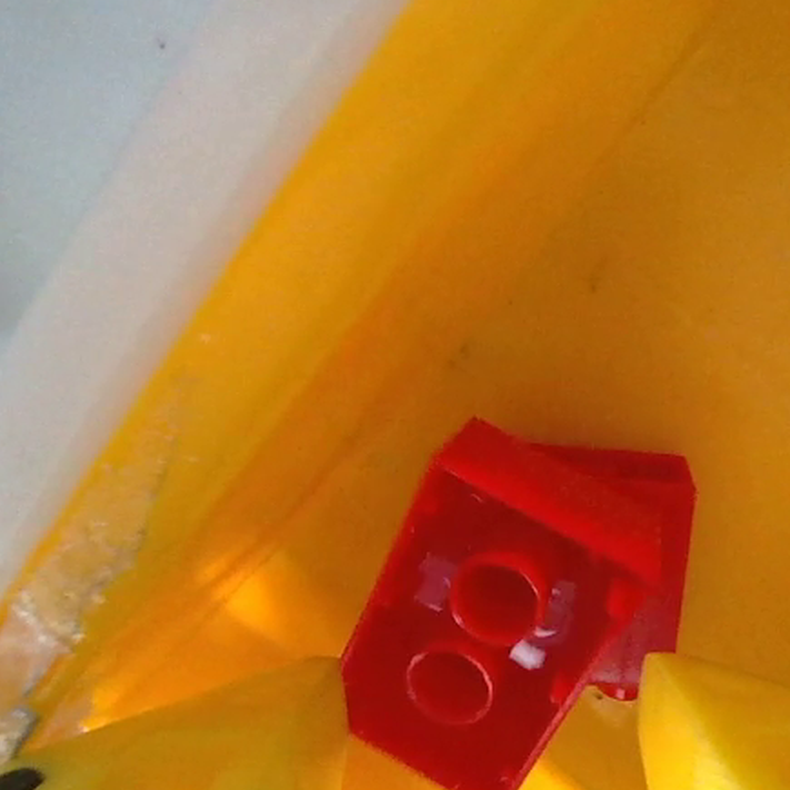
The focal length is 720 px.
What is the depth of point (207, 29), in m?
0.12
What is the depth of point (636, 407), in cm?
12.4
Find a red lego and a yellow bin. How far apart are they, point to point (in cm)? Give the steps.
Red lego: pixel (525, 565), depth ≈ 9.1 cm
Yellow bin: pixel (743, 229), depth ≈ 11.5 cm
Gap in the image plane ≈ 6.2 cm
Depth gap = 11.5 - 9.1 = 2.4 cm
Total distance = √(gap in the image plane² + depth gap²) = √(6.2² + 2.4²) = 6.6 cm
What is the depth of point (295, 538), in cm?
14.0
